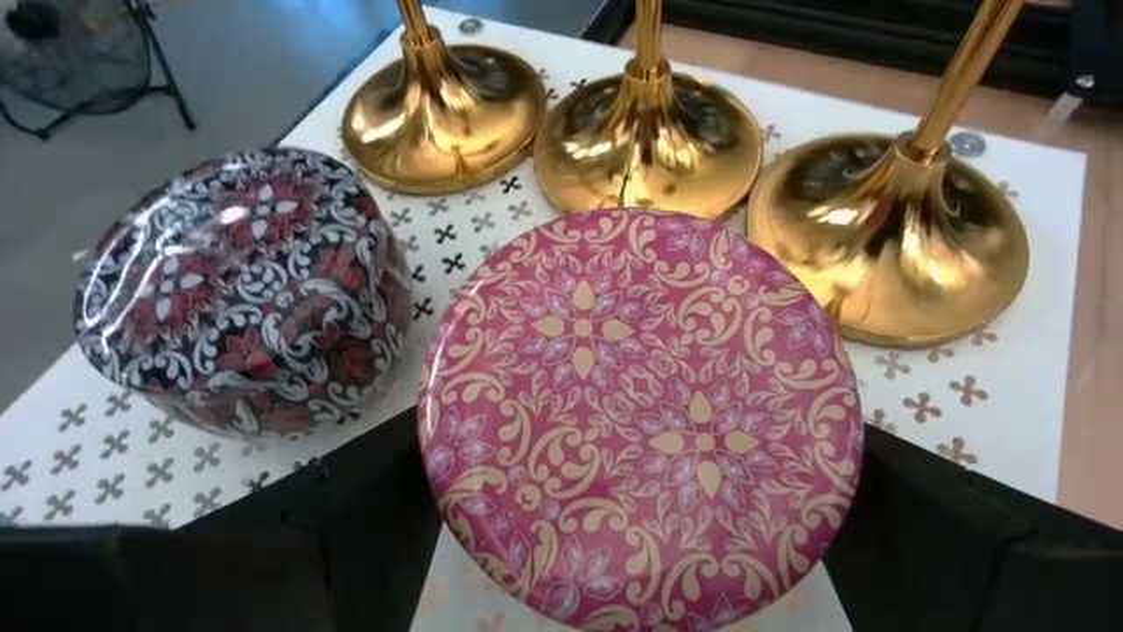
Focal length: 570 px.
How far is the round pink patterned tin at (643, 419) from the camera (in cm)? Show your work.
True size ≈ 6.1 cm
Edge pixels: (420, 419), (860, 419)
Size in pixels = 860 − 420 = 440 px
Depth = focal length × true size ÷ size in pixels = 570 × 6.1 ÷ 440 = 7.9 cm
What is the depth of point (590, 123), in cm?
16.4
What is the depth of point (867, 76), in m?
0.41
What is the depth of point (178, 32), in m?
1.96
